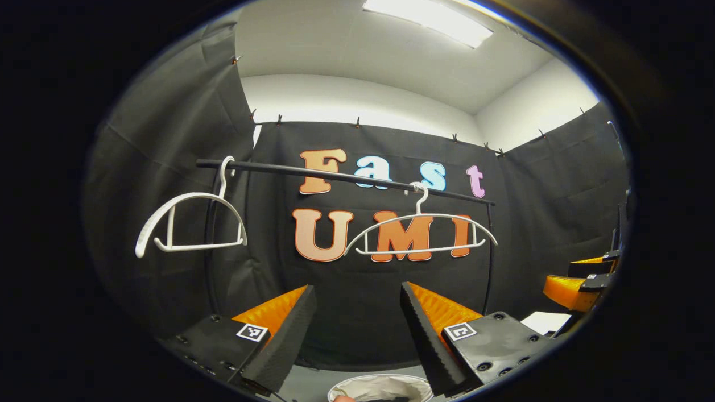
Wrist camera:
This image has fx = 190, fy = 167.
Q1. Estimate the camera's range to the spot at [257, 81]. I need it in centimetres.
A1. 141.4 cm

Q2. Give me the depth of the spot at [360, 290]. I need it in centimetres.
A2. 86.4 cm

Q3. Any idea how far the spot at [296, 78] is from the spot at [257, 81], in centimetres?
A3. 47.6 cm

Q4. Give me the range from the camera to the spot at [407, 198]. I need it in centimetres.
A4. 104.2 cm

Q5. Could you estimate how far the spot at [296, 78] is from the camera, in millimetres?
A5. 1544 mm

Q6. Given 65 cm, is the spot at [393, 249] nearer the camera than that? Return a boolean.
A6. false

